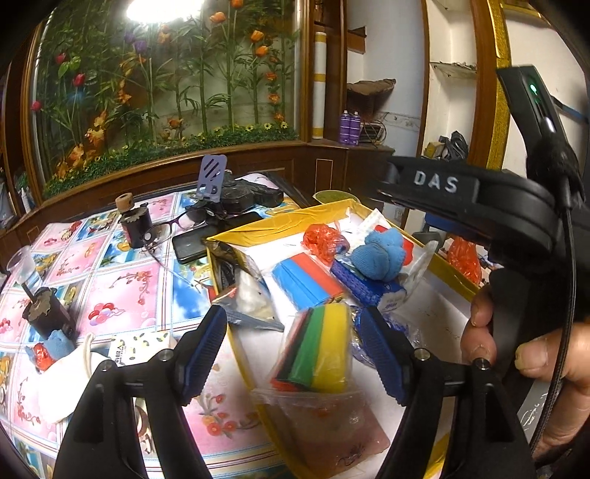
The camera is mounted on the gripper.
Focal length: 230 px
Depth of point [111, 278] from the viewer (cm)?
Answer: around 26.5 centimeters
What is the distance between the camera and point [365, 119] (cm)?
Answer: around 135.0 centimeters
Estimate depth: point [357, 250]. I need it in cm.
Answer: around 22.1 centimeters
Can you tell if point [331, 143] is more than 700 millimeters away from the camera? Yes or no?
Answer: yes
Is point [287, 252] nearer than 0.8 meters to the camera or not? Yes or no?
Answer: yes
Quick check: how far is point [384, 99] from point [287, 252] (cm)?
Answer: around 159.3 centimeters
